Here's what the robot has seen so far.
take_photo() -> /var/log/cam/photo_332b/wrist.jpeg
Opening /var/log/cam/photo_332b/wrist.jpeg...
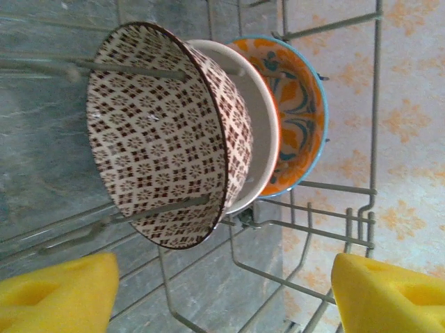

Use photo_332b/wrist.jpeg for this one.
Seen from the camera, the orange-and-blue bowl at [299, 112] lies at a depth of 213 mm.
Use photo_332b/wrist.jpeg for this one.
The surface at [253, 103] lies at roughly 157 mm from the camera.
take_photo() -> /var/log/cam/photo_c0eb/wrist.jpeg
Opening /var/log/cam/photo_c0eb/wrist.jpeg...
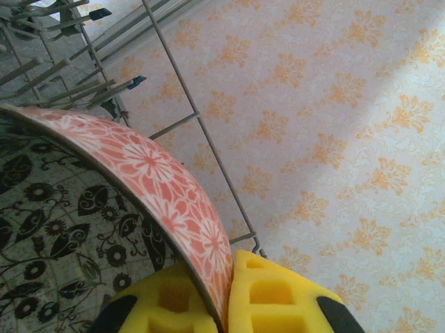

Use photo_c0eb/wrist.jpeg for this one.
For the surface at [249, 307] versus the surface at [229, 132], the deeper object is the surface at [229, 132].
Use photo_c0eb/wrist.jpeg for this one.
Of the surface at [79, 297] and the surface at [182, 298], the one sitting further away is the surface at [79, 297].
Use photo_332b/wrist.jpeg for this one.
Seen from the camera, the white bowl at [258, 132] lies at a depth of 160 mm.
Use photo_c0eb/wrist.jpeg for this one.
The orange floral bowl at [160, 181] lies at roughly 66 mm from the camera.
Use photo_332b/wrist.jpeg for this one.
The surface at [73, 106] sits 195 mm from the camera.
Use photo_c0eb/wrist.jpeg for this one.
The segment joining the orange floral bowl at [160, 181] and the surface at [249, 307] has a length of 35 mm.
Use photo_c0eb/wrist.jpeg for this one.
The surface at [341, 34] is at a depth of 406 mm.
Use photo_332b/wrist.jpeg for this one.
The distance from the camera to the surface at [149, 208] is 179 mm.
